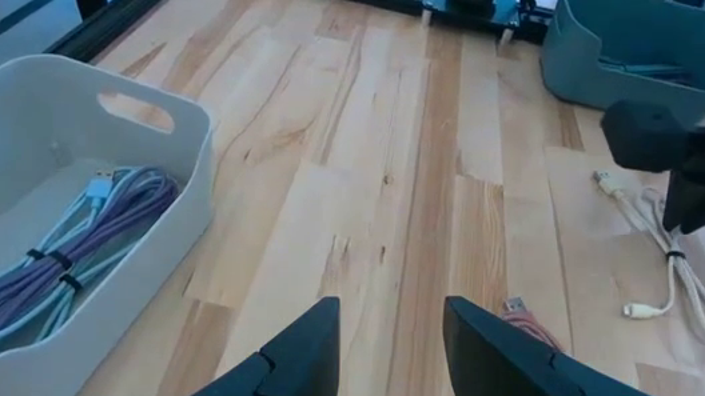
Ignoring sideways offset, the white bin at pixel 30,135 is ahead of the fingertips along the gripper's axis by 20.4 cm.
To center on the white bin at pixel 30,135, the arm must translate left.
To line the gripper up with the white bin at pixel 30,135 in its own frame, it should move 23.4 cm to the left and 2.5 cm up.
